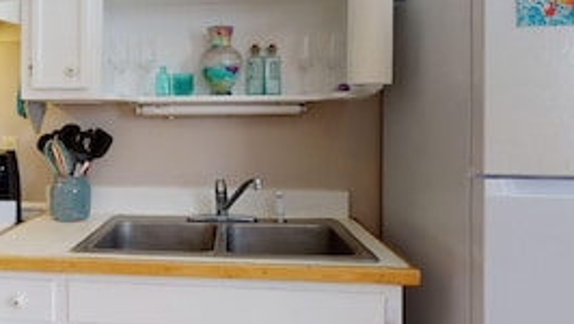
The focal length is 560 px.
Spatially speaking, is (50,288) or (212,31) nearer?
(50,288)

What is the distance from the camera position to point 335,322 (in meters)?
1.54

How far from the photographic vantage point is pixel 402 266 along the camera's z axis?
1.57 m

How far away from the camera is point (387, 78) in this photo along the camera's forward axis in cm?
178

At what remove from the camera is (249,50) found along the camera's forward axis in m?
2.12

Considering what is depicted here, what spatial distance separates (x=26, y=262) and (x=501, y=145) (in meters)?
1.21

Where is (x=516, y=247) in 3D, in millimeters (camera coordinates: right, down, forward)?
(466, 176, 1339)

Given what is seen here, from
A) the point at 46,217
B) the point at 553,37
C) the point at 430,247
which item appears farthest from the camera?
the point at 46,217

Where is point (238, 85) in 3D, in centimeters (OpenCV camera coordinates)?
(-20, -30, 212)

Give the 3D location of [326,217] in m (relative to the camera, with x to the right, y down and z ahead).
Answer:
(0.12, 0.20, 2.20)

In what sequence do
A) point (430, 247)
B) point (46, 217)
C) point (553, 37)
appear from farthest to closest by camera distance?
point (46, 217) → point (430, 247) → point (553, 37)

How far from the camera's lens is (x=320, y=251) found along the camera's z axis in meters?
2.08

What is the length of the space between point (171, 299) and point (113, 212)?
74 centimetres

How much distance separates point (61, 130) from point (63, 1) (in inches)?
19.5

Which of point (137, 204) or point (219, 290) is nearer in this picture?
point (219, 290)

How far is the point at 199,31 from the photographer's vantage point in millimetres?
2117

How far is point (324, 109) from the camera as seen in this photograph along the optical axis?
86.4 inches

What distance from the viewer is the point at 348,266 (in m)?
1.53

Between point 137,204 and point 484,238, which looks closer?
point 484,238

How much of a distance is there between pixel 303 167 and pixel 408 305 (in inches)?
23.9

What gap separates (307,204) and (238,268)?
742mm

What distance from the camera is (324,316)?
1.54m

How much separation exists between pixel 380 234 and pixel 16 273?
1.34 metres
